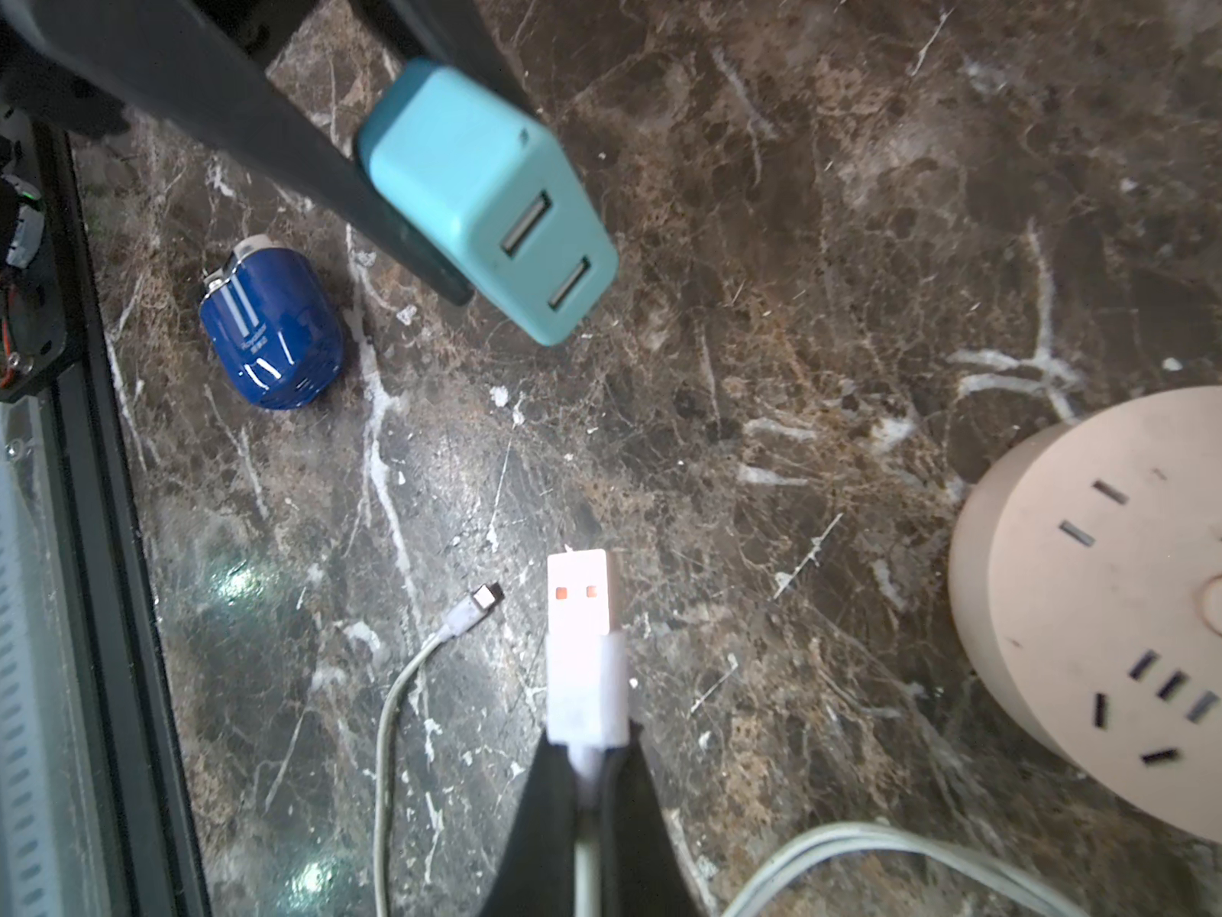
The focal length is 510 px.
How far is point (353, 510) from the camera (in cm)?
23.6
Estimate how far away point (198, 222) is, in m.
0.292
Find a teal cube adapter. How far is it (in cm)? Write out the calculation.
Location: (469, 166)
Endpoints: (439, 248), (551, 135)
Size in the image = √((551 − 439)² + (248 − 135)²) = 159 px
True size ≈ 2.6 cm
Depth = focal length × true size ÷ size in the image = 510 × 2.6 ÷ 159 = 8.3 cm
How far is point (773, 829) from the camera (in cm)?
16.9
